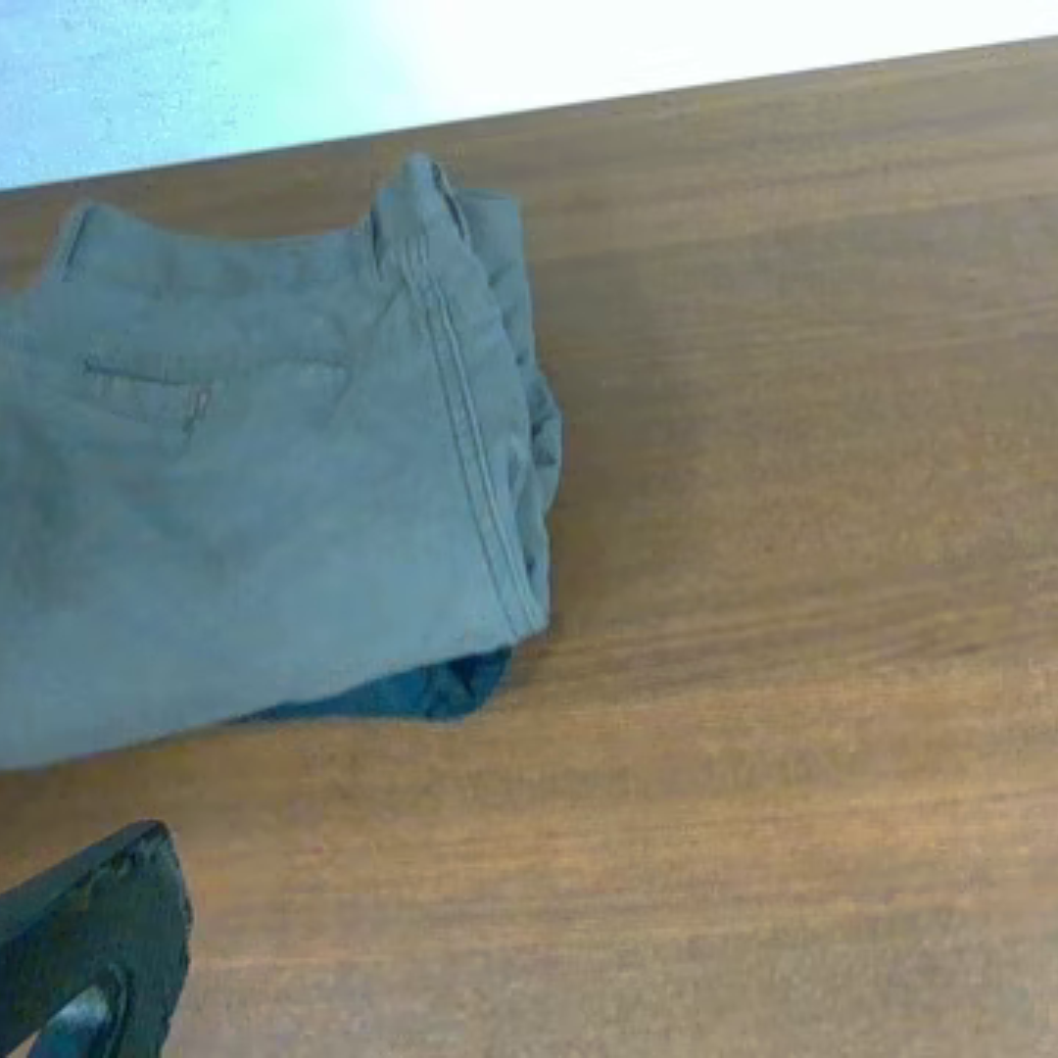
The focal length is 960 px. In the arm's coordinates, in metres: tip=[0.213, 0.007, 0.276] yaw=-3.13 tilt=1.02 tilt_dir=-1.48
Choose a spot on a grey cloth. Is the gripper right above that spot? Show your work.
Grey cloth: pixel (236, 533)
Going straight down, the gripper lands at: (748, 1050)
Error right in the picture ~ -0.184 m
Error up in the picture ~ 0.168 m
Picture right, in the arm's axes = (cos(yaw), sin(yaw)) = (cos(-3.13), sin(-3.13)) = (-1.000, -0.012)
Picture up, in the arm's axes = (-sin(yaw), cos(yaw)) = (0.012, -1.000)
Move = error right * picture right + error up * picture up = -0.184 * (-1.000, -0.012) + 0.168 * (0.012, -1.000) = (0.186, -0.166) m
Target = tip + move = (0.213, 0.007) + (0.186, -0.166) = (0.399, -0.159) m
Distance to move = sqrt(0.186**2 + (-0.166)**2) = 0.249 m
Lined up (within 0.02 m)? 0.249 >= 0.02, so no
